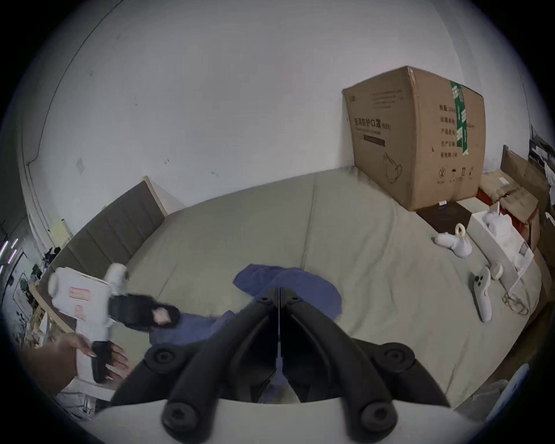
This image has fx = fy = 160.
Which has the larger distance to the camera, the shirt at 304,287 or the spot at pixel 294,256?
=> The spot at pixel 294,256.
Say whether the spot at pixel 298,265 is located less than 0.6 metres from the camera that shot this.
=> Yes.
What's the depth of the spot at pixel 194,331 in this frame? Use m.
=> 0.315 metres.
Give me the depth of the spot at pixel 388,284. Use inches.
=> 11.9 inches.
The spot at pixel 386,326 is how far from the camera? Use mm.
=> 232 millimetres.
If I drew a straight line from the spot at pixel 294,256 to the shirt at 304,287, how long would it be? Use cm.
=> 15.1 centimetres.
